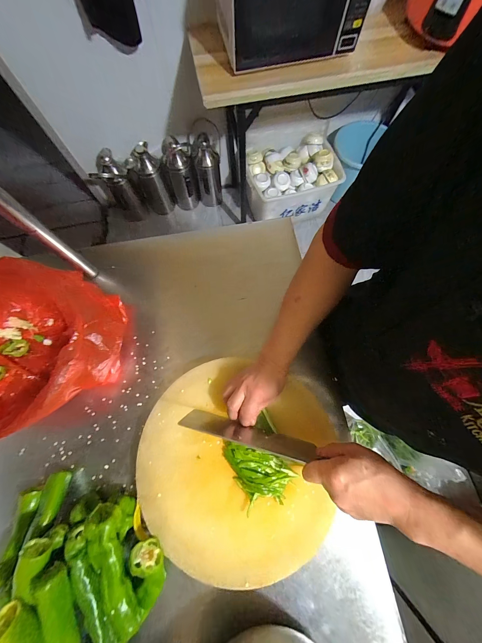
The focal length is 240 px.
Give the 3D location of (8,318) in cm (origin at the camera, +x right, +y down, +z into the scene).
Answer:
(-50.1, -0.6, 50.7)

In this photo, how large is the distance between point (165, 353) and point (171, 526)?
30.5cm

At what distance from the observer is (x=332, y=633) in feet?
1.247

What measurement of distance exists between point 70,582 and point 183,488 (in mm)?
188

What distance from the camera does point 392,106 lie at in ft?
4.229

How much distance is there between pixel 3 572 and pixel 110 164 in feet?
4.572

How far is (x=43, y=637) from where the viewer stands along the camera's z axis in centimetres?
32.6

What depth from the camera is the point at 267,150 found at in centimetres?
130.9

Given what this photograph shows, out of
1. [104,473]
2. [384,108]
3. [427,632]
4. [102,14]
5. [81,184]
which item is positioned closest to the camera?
[104,473]

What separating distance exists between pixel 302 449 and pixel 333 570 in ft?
0.630

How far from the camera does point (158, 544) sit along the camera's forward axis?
1.276 ft

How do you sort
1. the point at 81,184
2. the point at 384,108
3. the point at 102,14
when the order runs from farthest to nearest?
the point at 81,184 → the point at 384,108 → the point at 102,14

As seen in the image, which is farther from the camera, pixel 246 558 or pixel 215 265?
pixel 215 265

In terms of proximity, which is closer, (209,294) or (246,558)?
(246,558)

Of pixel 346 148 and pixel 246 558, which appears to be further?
pixel 346 148

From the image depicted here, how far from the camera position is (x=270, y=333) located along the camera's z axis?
1.765ft

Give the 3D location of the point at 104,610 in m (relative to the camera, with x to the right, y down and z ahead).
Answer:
(-0.205, 0.434, 0.354)

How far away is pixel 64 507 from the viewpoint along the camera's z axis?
0.432 meters

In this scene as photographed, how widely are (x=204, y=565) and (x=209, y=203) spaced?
1620mm

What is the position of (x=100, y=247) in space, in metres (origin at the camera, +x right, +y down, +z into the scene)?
(-0.348, -0.183, 0.584)

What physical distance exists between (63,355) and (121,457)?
0.226m

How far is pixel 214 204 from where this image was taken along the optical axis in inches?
60.21

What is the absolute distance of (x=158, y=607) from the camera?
387 millimetres
